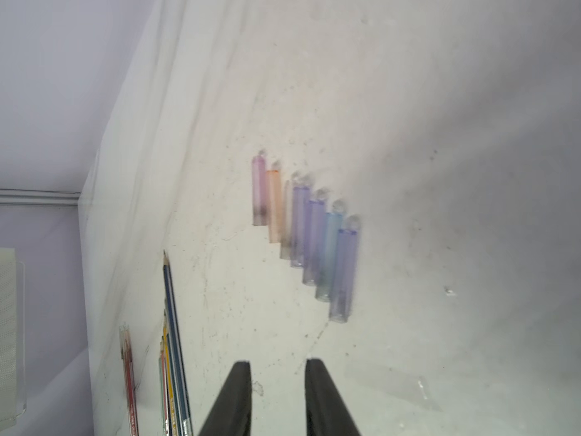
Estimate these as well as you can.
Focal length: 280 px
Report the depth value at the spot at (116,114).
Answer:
47.8 centimeters
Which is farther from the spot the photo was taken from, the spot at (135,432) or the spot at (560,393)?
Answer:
The spot at (135,432)
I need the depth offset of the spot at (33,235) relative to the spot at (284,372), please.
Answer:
50.9 centimeters
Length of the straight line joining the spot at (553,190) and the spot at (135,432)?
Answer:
53.7 centimeters
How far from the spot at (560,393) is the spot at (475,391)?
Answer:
2.6 centimeters
